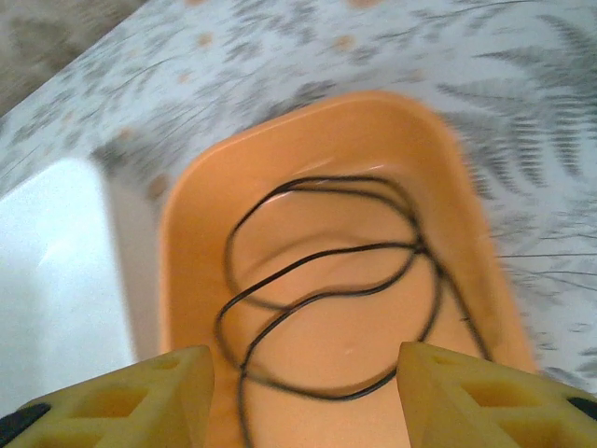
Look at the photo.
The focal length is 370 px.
closer one (the orange tray near 476,243, the point at 567,94): orange tray near 476,243
far object the point at 442,166 vs the point at 115,380: point at 442,166
nearer item, the point at 211,152 vs the point at 67,92: point at 211,152
distance the point at 478,54 to the orange tray near 476,243 (centimeters): 15.4
the point at 226,325 observed depth (centimeters): 22.5
sensor-to-point at 478,54 distance (centimeters): 23.4
